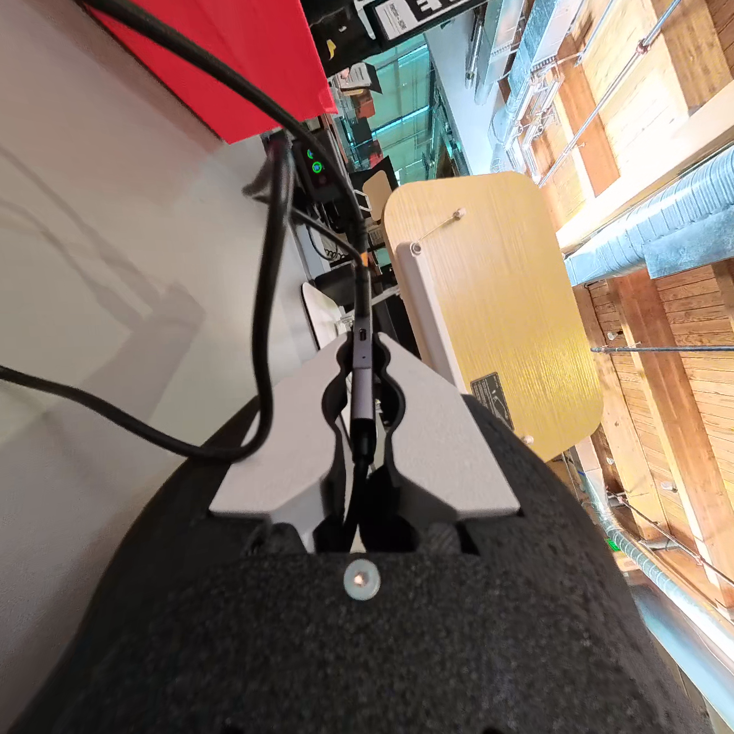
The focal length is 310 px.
point (76, 13) depth:
0.152 m
point (307, 327) or point (602, 0) farther away:
point (602, 0)
Euclidean point (307, 327)–point (76, 13):
0.240 m
which farther point (562, 368) vs point (525, 529):
point (562, 368)
point (700, 658) depth estimate:
3.375 m
point (513, 152) camera distance:
4.397 m
